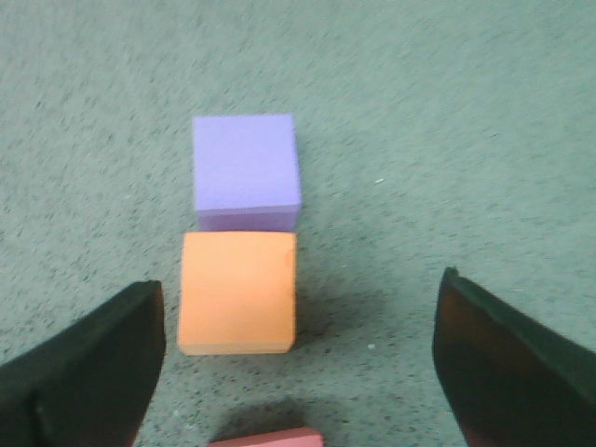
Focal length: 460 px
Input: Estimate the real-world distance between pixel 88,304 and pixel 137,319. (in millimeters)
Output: 223 mm
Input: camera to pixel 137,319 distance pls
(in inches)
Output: 3.6 in
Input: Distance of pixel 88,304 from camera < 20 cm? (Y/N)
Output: N
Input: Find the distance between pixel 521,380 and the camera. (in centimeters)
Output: 7.7 cm
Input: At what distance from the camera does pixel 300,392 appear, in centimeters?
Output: 28.1 cm
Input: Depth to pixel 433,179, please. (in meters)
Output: 0.349 m
